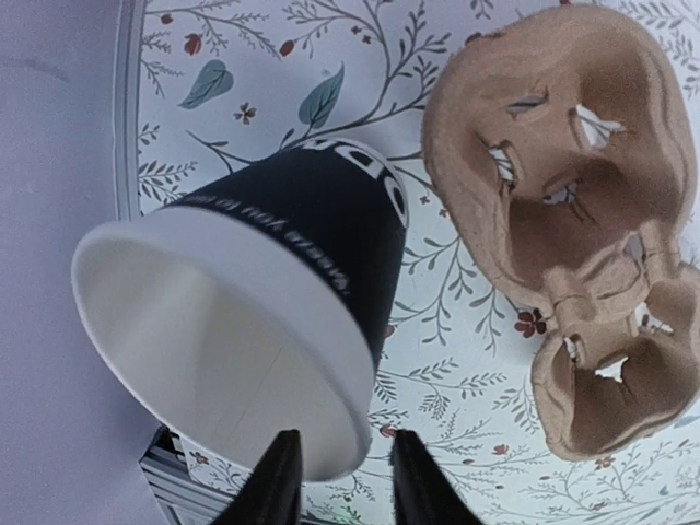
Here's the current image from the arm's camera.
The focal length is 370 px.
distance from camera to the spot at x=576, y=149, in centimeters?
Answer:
Approximately 14.5 cm.
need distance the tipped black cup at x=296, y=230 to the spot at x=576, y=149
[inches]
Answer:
About 5.4 in apart.
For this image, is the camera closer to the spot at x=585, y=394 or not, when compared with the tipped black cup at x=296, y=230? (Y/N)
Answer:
N.
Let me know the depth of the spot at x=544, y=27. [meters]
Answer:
Its depth is about 0.093 m.
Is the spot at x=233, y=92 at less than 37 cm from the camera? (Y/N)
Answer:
Y.
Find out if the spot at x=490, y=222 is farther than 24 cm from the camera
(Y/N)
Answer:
N.
